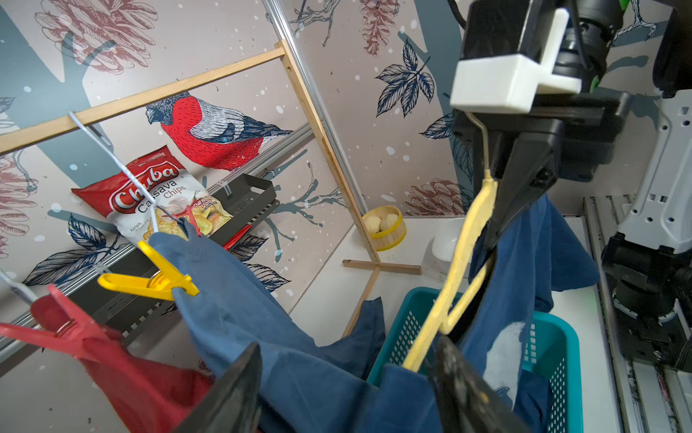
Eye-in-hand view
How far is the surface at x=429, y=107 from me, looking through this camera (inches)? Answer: 28.3 inches.
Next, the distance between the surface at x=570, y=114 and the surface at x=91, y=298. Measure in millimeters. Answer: 688 millimeters.
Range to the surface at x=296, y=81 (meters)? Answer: 0.496 meters.
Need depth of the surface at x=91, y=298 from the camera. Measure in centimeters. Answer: 43.3 centimeters.
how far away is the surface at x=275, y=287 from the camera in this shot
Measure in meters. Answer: 0.799 meters.
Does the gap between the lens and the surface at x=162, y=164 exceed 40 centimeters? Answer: Yep.
